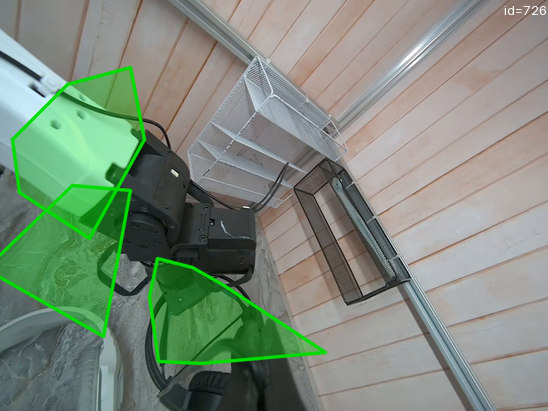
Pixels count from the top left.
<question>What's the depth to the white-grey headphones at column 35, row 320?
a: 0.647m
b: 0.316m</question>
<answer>b</answer>
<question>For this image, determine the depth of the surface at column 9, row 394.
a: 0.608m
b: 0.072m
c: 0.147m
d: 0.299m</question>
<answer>d</answer>
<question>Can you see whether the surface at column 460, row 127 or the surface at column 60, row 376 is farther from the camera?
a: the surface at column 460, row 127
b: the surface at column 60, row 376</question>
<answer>a</answer>
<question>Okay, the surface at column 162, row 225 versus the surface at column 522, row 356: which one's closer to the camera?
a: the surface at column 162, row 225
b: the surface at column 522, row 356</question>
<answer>a</answer>
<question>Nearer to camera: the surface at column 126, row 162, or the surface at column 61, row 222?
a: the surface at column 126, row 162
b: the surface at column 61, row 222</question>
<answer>a</answer>
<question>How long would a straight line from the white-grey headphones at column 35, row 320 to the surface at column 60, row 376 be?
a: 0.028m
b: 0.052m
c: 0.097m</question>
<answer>c</answer>
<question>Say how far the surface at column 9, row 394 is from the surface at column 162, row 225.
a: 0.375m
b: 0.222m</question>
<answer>a</answer>
